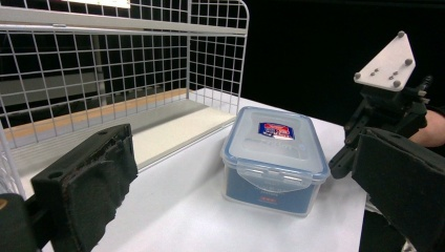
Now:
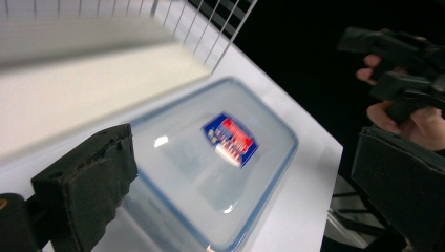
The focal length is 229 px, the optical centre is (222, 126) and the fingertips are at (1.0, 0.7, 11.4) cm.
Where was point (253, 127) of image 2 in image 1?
[281, 122]
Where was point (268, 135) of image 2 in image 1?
[291, 122]
